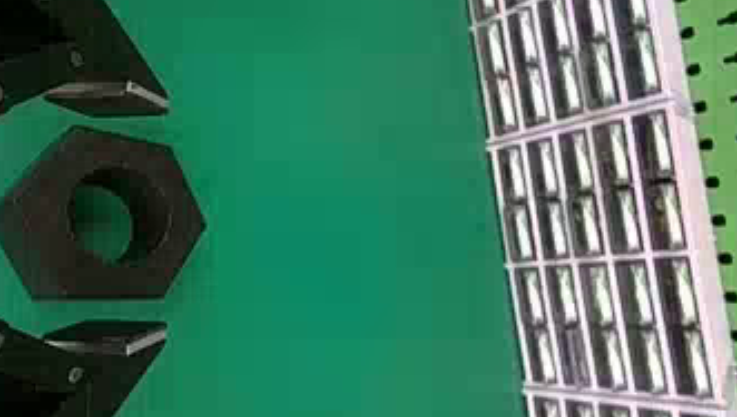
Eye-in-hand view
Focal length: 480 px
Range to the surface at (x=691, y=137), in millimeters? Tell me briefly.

The camera is separated from the surface at (x=691, y=137) by 584 mm.

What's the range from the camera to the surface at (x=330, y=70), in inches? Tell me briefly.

From where the picture was taken, the surface at (x=330, y=70) is about 17.6 in away.

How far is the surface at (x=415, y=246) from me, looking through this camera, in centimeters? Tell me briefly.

The surface at (x=415, y=246) is at a depth of 50.4 cm.

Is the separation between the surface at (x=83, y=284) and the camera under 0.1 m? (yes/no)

No.

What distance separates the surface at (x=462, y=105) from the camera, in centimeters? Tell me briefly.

Relative to the camera, the surface at (x=462, y=105) sits at a depth of 62.1 cm.

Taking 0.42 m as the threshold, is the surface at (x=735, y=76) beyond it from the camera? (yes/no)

Yes.

